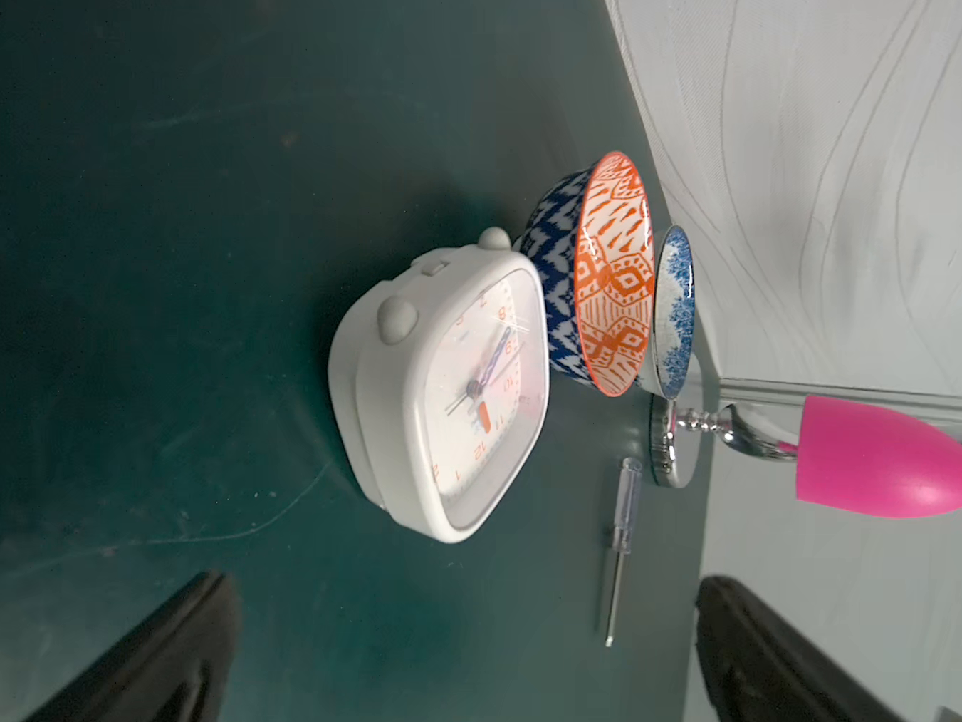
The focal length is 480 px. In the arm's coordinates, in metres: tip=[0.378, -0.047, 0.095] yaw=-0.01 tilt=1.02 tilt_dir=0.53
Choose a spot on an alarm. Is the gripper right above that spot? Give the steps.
Alarm: pixel (437, 370)
Spot straight below the gripper: (243, 511)
Gap right in the image ~ 0.043 m
Gap up in the image ~ 0.038 m
Image right, in the arm's axes = (cos(yaw), sin(yaw)) = (cos(-0.01), sin(-0.01)) = (1.000, -0.010)
Image up, in the arm's axes = (-sin(yaw), cos(yaw)) = (0.010, 1.000)
Move = gap right * image right + gap up * image up = 0.043 * (1.000, -0.010) + 0.038 * (0.010, 1.000) = (0.043, 0.038) m
Target = tip + move = (0.378, -0.047) + (0.043, 0.038) = (0.421, -0.009) m
Distance to move = sqrt(0.043**2 + 0.038**2) = 0.057 m
Lined up (within 0.02 m)? 0.057 >= 0.02, so no
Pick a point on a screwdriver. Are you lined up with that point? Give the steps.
Screwdriver: pixel (631, 472)
Spot straight below the gripper: (243, 511)
Gap right in the image ~ 0.354 m
Gap up in the image ~ -0.069 m (measured parallel to the ground, though from here the point appears above the landing spot)
Image right, in the arm's axes = (cos(yaw), sin(yaw)) = (cos(-0.01), sin(-0.01)) = (1.000, -0.010)
Image up, in the arm's axes = (-sin(yaw), cos(yaw)) = (0.010, 1.000)
Move = gap right * image right + gap up * image up = 0.354 * (1.000, -0.010) + (-0.069) * (0.010, 1.000) = (0.353, -0.073) m
Target = tip + move = (0.378, -0.047) + (0.353, -0.073) = (0.731, -0.120) m
Distance to move = sqrt(0.353**2 + (-0.073)**2) = 0.360 m
Lined up (within 0.02 m)? 0.360 >= 0.02, so no
